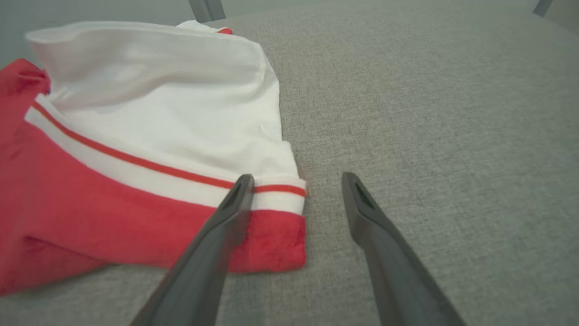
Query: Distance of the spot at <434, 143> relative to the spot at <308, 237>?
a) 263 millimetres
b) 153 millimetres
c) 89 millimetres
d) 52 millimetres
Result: c
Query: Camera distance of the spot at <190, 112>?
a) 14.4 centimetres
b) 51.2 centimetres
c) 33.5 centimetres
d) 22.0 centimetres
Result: a
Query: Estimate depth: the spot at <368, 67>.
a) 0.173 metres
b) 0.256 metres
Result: a
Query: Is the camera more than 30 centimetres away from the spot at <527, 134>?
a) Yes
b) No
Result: b
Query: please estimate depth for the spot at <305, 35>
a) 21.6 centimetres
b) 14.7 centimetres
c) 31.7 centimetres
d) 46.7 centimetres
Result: a
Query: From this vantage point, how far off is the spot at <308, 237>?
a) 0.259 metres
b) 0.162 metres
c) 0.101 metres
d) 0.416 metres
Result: c
